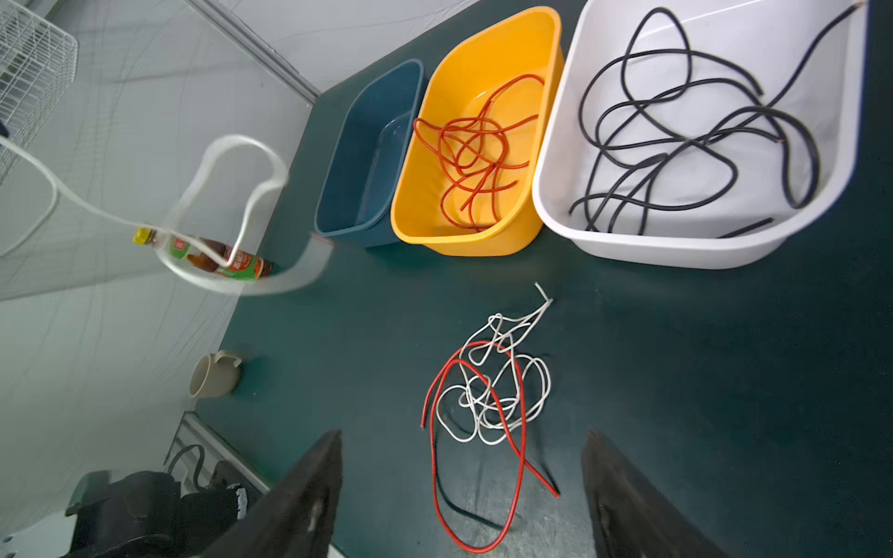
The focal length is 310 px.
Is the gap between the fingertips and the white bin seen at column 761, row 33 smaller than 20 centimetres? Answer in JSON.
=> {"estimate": false}
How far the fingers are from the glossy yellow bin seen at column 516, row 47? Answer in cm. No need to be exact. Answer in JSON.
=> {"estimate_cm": 41}
